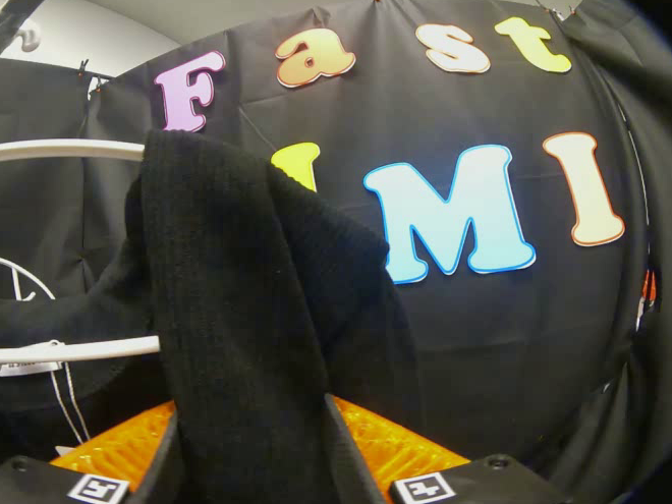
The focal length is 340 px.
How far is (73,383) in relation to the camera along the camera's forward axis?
0.306ft

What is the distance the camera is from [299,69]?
824 millimetres

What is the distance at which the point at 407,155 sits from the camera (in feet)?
2.419

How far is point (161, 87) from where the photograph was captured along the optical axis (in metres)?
0.896

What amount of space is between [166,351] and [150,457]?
44mm

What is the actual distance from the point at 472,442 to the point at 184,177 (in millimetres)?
850

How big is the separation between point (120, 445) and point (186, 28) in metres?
3.186

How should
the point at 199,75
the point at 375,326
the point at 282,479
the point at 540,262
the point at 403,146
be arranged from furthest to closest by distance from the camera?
1. the point at 199,75
2. the point at 403,146
3. the point at 540,262
4. the point at 375,326
5. the point at 282,479

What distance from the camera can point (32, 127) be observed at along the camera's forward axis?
70.6 centimetres

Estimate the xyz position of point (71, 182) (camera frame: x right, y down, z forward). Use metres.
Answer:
(-0.893, -0.294, 0.833)

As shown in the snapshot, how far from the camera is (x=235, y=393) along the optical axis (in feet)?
0.338

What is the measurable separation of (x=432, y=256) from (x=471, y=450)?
554 mm

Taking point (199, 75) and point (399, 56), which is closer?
point (399, 56)

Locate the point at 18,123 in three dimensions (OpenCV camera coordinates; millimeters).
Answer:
(-1077, -563, 651)

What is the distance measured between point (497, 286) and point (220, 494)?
0.688 m

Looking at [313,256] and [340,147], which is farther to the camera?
[340,147]

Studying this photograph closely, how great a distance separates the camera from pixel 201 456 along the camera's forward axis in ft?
0.299

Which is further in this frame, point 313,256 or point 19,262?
point 19,262

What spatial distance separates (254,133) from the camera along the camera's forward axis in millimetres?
852

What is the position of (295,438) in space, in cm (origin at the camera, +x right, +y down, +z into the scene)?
(-1.2, 8.3, 10.9)

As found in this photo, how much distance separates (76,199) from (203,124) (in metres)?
0.530

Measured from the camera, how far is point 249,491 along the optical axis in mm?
92

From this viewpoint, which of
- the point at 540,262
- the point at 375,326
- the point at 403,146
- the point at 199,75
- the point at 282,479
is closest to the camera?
the point at 282,479
